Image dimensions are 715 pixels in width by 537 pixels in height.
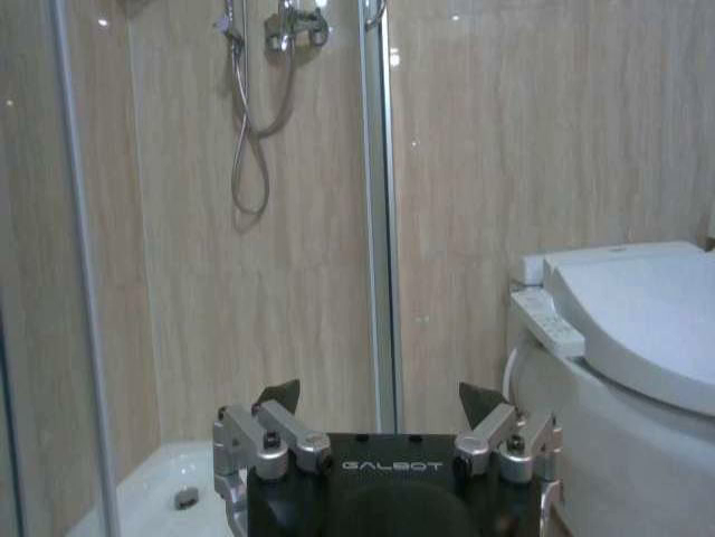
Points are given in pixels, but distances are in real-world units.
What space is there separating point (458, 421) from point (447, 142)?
693 millimetres

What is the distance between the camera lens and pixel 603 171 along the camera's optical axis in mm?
1210

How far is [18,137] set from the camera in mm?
844

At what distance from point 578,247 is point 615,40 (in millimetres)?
519

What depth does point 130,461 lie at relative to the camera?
3.728 feet

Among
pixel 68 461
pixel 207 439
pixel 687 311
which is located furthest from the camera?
pixel 207 439

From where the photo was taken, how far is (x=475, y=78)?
120.9 centimetres

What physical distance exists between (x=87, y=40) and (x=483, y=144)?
1.234 meters

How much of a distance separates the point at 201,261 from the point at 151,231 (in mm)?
192

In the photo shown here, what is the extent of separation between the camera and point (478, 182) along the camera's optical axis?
1223 millimetres

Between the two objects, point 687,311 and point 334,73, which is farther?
point 334,73

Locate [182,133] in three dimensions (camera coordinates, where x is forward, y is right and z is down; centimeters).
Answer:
(123.8, -62.2, -35.2)

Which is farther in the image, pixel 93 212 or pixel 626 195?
pixel 626 195

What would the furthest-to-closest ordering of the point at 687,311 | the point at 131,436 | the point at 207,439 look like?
the point at 207,439 > the point at 131,436 > the point at 687,311

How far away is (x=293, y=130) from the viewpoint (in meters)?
1.227

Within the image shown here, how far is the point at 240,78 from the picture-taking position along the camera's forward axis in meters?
1.217

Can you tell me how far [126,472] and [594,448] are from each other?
1.293 meters

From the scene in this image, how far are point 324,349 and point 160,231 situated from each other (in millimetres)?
647

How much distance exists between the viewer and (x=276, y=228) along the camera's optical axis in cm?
124.2

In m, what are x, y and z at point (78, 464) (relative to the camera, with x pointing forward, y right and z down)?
(0.951, -0.755, 0.384)

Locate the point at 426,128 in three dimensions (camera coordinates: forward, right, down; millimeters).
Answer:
(1220, 207, -359)

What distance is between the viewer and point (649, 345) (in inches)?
26.32

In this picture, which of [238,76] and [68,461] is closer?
[68,461]
